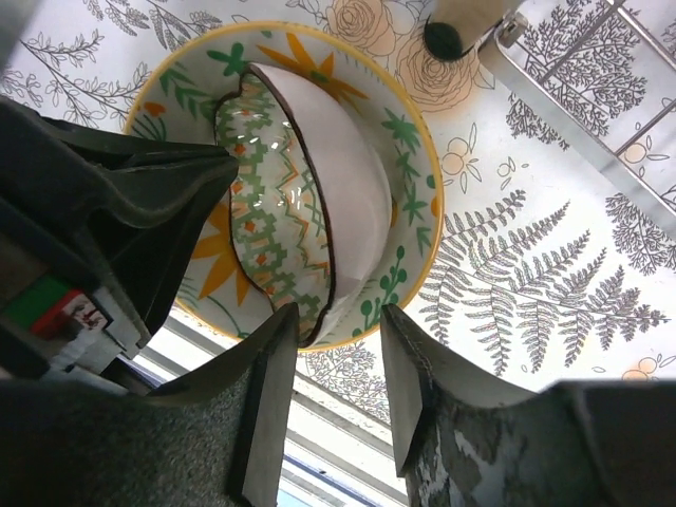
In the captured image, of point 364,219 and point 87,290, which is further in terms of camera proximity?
point 364,219

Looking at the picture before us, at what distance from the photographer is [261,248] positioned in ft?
0.62

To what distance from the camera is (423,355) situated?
93mm

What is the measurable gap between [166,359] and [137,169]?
0.18 meters

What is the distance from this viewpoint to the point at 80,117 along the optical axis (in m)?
0.22

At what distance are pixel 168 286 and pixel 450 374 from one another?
0.364ft

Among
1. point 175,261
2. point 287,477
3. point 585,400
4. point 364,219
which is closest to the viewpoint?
point 585,400

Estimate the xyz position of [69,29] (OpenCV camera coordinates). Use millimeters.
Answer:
(-136, -115, 204)

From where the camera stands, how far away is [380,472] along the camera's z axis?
0.27 m

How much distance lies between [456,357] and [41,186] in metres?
0.08

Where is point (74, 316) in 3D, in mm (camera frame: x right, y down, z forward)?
(-41, 9, 63)

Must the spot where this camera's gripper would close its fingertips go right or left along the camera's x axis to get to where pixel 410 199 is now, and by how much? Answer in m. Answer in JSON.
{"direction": "right", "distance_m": 0.025}

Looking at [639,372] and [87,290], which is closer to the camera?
[87,290]

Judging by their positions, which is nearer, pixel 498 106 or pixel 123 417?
pixel 123 417

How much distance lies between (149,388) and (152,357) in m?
0.15

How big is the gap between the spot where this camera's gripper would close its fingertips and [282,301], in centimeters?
4.3

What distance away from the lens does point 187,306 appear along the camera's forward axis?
0.564 feet

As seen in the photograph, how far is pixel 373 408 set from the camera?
25.3 cm

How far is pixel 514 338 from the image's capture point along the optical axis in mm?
225

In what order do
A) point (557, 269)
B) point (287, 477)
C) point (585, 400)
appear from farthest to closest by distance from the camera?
point (287, 477)
point (557, 269)
point (585, 400)

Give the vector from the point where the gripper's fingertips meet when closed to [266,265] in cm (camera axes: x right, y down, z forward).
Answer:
(-3.3, -1.5, 3.9)

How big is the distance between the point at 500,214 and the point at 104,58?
0.702 feet

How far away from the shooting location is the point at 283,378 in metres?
0.10

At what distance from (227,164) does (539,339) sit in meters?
0.18

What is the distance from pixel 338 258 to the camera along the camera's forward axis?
0.12 meters

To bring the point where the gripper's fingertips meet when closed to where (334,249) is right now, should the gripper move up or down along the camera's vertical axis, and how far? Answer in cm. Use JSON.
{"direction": "up", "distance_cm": 2.1}

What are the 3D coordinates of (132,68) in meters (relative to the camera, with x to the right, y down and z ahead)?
(-0.105, -0.096, 0.206)
